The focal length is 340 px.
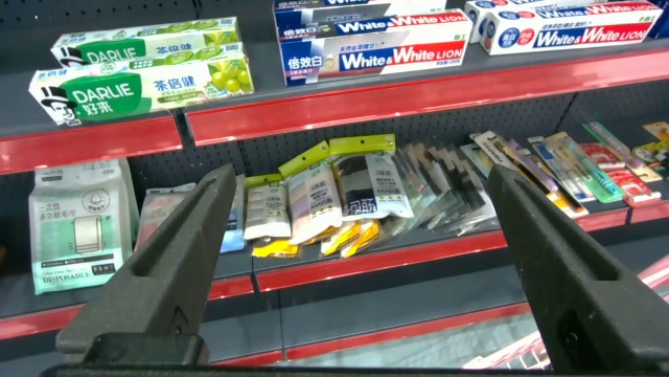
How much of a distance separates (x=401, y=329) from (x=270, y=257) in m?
0.485

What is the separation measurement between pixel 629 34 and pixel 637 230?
2.959ft

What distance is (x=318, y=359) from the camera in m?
0.993

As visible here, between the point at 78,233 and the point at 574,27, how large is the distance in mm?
896

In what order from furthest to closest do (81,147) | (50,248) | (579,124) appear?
(579,124) → (50,248) → (81,147)

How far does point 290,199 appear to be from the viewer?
2.544 feet

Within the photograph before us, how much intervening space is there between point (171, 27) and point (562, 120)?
0.931 metres

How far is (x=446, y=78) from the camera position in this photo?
0.415 m

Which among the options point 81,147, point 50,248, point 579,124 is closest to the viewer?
point 81,147

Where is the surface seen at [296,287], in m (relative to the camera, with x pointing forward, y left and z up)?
(1.045, 0.107, -0.297)

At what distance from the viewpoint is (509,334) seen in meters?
1.001

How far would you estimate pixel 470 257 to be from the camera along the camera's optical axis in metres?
1.081

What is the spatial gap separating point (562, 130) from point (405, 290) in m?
0.620

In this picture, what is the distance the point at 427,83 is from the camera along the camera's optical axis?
0.412 metres

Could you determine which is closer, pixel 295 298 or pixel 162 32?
pixel 162 32

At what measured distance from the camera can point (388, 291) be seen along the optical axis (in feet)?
3.387

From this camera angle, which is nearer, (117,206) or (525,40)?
(525,40)

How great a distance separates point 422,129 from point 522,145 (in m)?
0.272

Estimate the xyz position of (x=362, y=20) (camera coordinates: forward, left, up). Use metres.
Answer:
(0.393, -0.035, 0.193)

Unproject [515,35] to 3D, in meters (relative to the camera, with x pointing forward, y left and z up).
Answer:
(0.424, -0.227, 0.190)

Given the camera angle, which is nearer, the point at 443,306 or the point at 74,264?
the point at 74,264

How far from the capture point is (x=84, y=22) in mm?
558

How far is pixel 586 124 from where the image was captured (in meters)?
0.929
